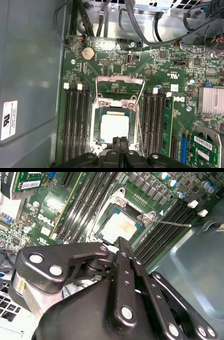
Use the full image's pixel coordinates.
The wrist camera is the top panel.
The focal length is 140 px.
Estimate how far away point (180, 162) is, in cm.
9.4
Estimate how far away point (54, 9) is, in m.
0.183
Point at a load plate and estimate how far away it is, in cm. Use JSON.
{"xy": [121, 84], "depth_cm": 22.6}
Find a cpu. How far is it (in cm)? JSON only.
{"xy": [114, 127], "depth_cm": 21.6}
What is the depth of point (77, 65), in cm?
22.6
